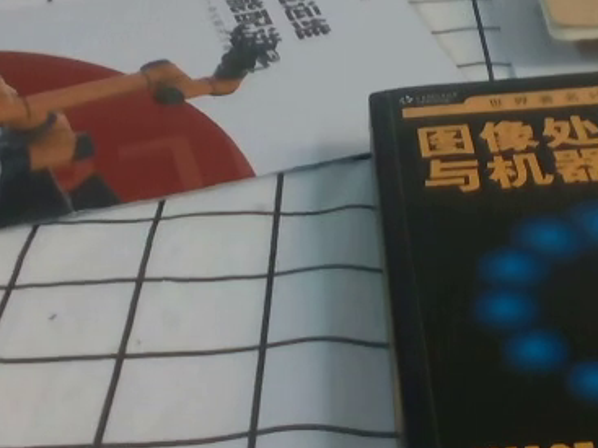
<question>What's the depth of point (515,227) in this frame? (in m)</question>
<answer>0.314 meters</answer>
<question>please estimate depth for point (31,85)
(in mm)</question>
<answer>488 millimeters</answer>
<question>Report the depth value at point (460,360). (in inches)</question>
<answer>10.6 inches</answer>
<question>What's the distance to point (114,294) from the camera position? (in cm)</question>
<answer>35.6 centimeters</answer>
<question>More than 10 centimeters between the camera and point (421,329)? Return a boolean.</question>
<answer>true</answer>
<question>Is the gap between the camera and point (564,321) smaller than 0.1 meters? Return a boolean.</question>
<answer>false</answer>
